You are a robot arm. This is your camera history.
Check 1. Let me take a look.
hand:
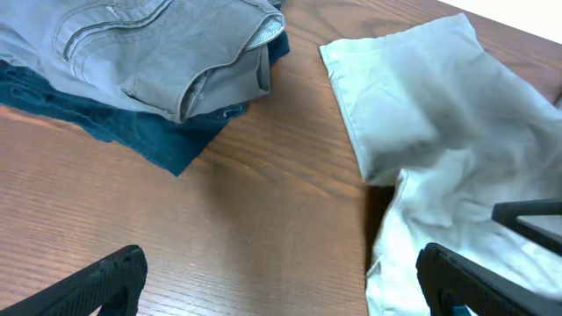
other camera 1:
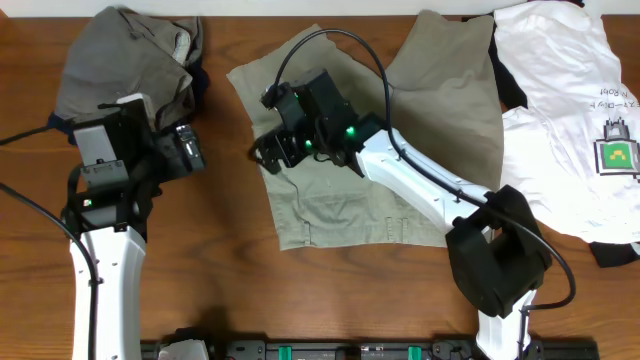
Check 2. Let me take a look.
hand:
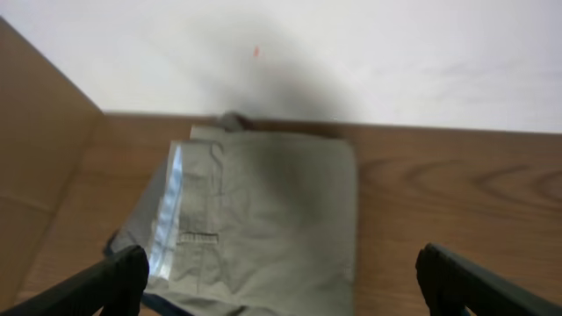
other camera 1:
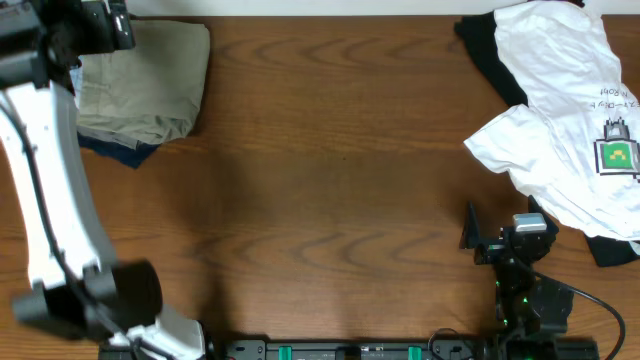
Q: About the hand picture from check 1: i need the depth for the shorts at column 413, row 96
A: ~15.1 in.
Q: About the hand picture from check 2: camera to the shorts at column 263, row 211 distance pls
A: ~15.6 in.
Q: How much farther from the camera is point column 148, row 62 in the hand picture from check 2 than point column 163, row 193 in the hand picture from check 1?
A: 6.4 in.
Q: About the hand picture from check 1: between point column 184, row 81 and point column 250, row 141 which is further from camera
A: Point column 250, row 141.
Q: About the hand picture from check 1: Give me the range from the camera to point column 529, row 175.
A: ~14.2 in.
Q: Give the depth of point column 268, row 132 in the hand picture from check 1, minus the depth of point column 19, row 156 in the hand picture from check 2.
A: -4.0 in.
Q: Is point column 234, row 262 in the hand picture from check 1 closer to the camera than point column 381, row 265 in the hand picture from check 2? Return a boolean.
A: True
